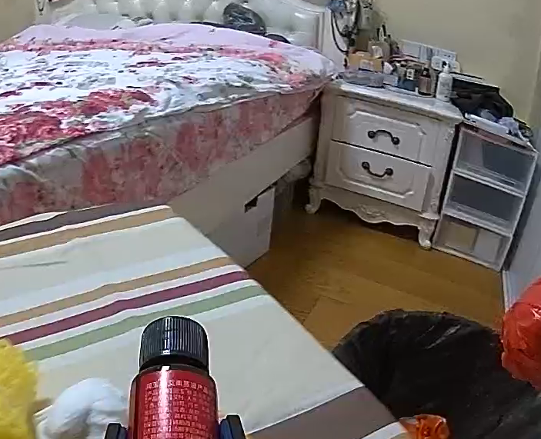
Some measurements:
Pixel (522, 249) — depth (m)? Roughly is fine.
1.58

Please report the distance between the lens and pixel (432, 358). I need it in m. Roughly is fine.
0.46

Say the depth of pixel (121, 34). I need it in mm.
2007

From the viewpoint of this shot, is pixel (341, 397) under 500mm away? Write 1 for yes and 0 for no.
1

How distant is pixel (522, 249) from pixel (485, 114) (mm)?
511

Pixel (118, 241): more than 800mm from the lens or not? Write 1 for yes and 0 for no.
0

